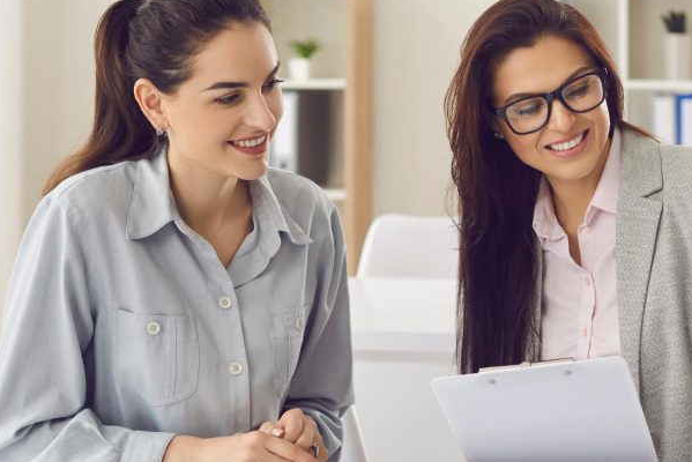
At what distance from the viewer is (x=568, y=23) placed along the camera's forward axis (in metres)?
1.87

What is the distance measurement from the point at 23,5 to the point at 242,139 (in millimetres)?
3406

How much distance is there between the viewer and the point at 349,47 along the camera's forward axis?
15.4 ft

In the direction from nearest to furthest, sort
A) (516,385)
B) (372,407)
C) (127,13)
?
(516,385)
(127,13)
(372,407)

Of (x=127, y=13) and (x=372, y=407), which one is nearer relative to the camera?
(x=127, y=13)

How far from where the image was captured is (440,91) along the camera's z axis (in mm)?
4964

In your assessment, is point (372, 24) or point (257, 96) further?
point (372, 24)

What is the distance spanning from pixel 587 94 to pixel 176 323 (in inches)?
26.6

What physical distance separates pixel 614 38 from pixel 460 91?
2.95m

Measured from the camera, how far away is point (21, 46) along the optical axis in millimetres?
4901

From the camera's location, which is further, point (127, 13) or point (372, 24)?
point (372, 24)

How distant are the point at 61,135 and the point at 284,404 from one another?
3.50m

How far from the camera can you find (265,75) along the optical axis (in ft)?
5.79

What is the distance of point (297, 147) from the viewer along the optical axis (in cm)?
479

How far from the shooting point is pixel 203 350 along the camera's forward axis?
1715 mm

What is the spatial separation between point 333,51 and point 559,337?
10.4ft

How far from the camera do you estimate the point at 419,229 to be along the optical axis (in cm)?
362

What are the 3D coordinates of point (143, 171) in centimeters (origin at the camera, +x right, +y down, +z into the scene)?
(-28, -8, 178)

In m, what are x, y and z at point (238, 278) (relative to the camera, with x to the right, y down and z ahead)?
(-0.15, 0.07, 1.77)

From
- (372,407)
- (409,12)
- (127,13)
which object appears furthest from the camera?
(409,12)

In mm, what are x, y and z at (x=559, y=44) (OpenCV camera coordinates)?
(315, -275, 1860)

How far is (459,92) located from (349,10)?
2.82m

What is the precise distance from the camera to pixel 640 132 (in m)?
1.90
